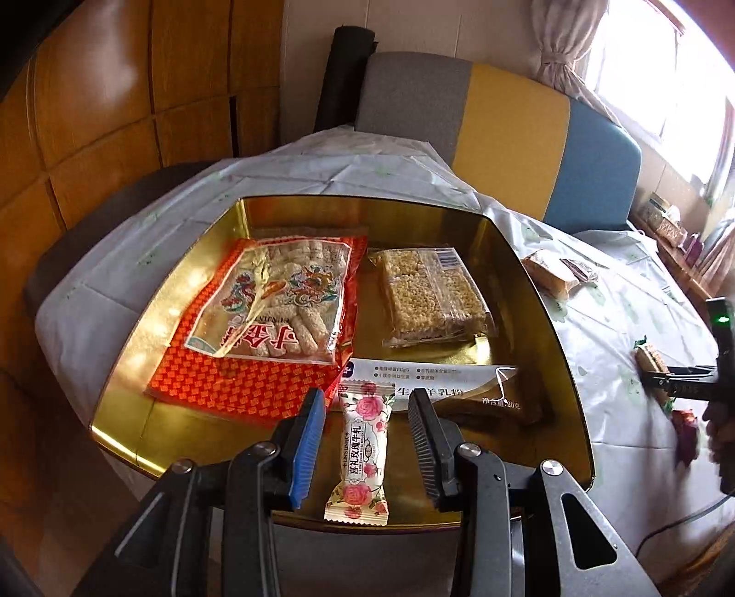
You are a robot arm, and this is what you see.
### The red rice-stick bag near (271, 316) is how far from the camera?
From the viewpoint of this photo, the red rice-stick bag near (271, 316) is 0.201 metres away.

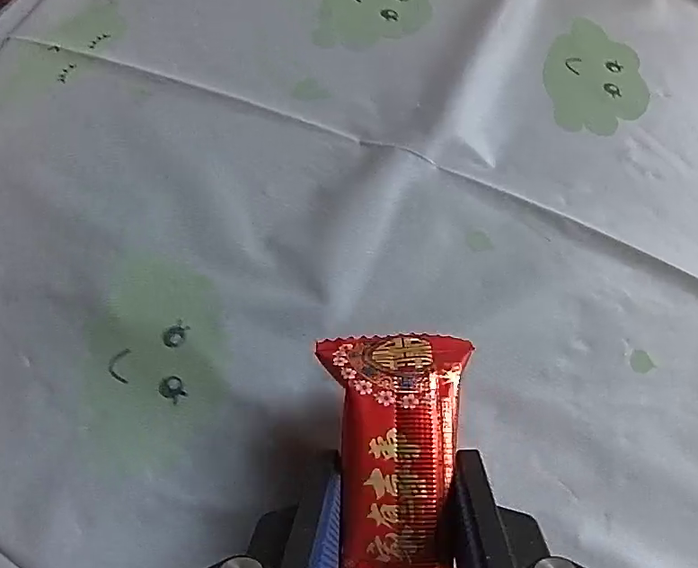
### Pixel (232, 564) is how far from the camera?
From the viewpoint of this photo, pixel (232, 564) is 0.078 metres away.

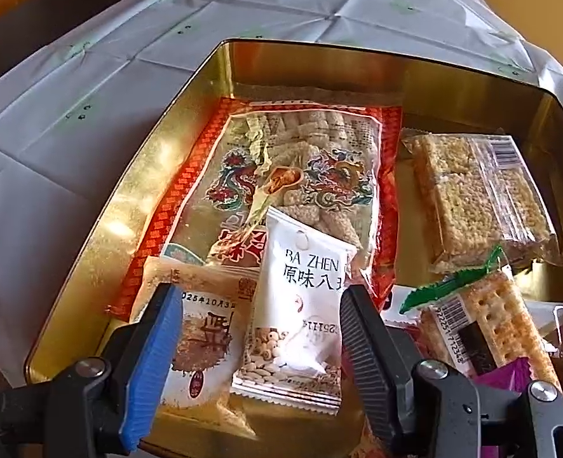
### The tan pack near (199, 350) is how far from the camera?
From the viewpoint of this photo, the tan pack near (199, 350) is 0.161 metres away.

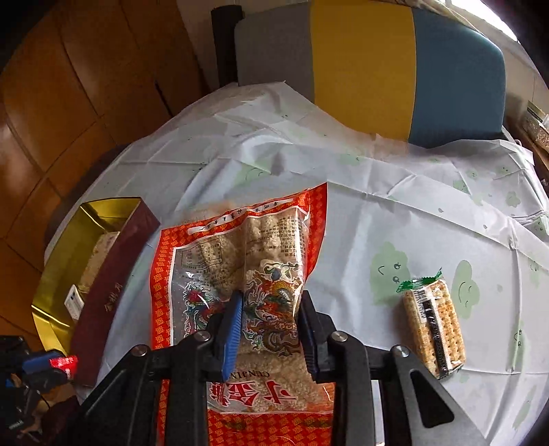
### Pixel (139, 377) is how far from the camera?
From the viewpoint of this photo, pixel (139, 377) is 0.052 metres away.

